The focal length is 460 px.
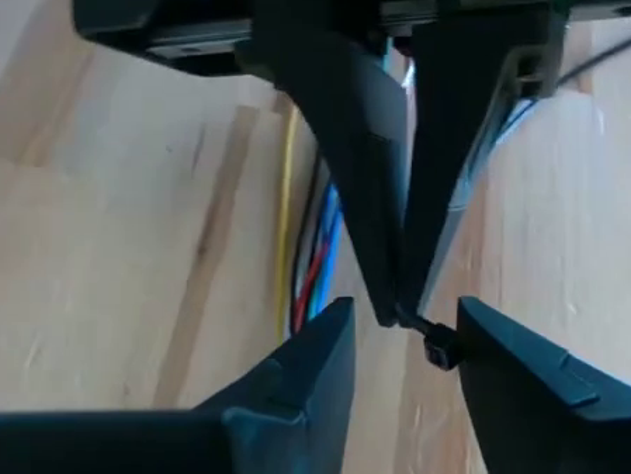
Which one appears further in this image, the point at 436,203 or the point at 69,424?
the point at 436,203

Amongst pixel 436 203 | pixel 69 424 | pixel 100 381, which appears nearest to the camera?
pixel 69 424

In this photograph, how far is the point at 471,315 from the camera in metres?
0.09

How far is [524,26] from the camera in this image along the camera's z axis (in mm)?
83

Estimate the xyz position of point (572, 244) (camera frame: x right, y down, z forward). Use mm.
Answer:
(118, 3, 197)

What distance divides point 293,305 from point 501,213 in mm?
102

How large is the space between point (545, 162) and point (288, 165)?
12.3 cm

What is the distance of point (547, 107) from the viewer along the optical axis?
219mm

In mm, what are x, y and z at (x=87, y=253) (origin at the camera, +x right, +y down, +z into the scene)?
(-82, 6, 176)

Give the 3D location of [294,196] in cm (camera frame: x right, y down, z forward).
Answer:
(-0.8, -1.7, 19.1)

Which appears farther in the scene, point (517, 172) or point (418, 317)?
point (517, 172)

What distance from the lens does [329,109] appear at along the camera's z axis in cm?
10.9

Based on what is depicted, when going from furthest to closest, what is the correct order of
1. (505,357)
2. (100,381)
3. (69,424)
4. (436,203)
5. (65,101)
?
(65,101)
(100,381)
(436,203)
(505,357)
(69,424)

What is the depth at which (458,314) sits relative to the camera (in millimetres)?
95

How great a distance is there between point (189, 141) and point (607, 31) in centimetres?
23.4

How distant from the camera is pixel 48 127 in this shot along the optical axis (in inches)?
7.46

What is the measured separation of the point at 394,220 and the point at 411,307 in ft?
0.08

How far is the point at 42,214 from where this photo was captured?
0.586 feet

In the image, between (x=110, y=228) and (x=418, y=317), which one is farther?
(x=110, y=228)

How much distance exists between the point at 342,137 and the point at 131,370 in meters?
0.11

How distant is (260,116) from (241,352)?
0.10m

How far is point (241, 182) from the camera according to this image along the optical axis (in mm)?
190

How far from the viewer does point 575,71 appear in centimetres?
22.9
